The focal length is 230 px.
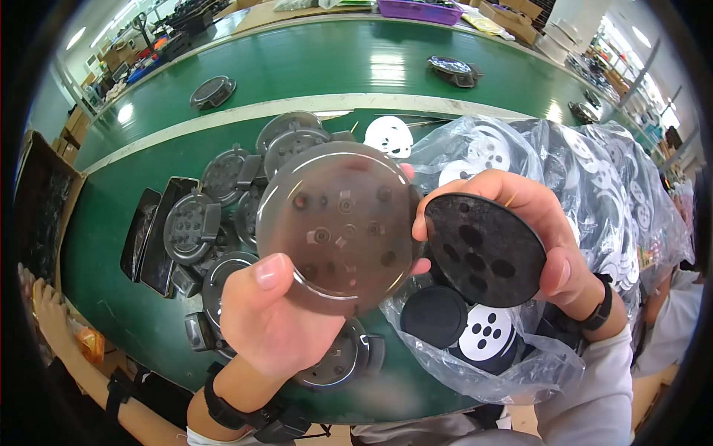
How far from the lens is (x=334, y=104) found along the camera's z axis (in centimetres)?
30.8

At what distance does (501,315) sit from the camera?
18.3cm

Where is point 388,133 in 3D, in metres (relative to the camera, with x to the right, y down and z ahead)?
(0.032, -0.110, 0.280)

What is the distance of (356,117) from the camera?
299mm

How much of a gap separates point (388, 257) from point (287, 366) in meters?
0.088

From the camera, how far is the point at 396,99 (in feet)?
1.037

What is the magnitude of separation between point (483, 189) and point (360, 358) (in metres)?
0.180

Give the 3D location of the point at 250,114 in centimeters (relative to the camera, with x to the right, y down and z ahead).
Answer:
(-18.0, -16.6, 30.5)

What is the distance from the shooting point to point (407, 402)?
0.176 metres

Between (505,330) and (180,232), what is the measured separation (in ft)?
1.254

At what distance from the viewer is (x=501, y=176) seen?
0.324ft

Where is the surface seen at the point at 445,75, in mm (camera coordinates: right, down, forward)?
(157, -276, 358)

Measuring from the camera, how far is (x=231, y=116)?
30.6cm

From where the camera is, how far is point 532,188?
0.097 m

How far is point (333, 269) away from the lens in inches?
4.56

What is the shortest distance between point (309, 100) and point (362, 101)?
81 millimetres
